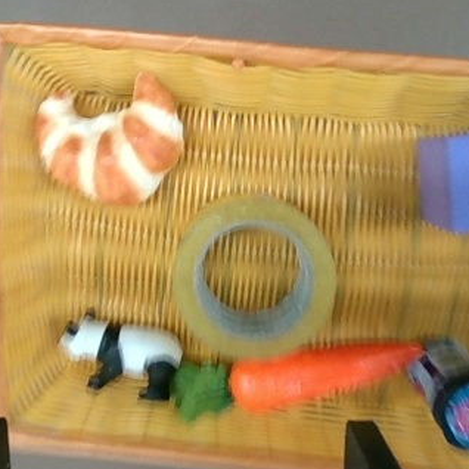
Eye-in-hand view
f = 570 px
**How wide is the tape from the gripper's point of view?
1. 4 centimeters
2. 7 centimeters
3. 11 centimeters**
3.

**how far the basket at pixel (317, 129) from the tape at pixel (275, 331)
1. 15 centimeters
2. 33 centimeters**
1.

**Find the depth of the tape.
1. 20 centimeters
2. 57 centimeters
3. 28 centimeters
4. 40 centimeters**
4.

